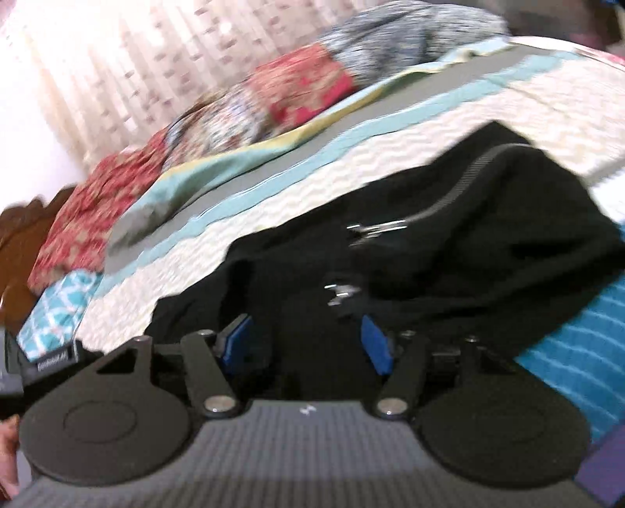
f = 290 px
* **depth to the spot at pixel x=360, y=91:** 635 mm.
* **straight-line distance the spot at pixel x=166, y=160 to the spot at pixel x=402, y=26:** 914 mm.
* **which farther the spot at pixel x=327, y=107 vs the spot at pixel x=73, y=244:** The spot at pixel x=73, y=244.
* **the spot at pixel x=304, y=66 camera distance:** 646 mm.
* **line length the spot at pixel x=168, y=404 to the spot at pixel x=304, y=66:** 784 mm.
